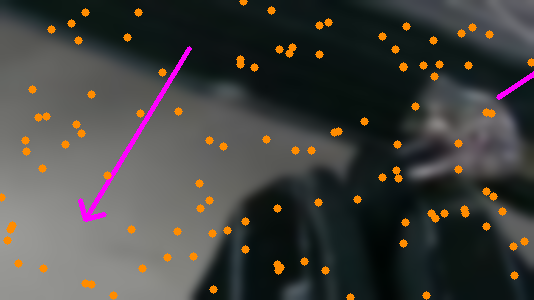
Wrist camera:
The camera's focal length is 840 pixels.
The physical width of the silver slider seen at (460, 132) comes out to 1.1 centimetres.
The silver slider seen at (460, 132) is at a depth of 8.4 centimetres.
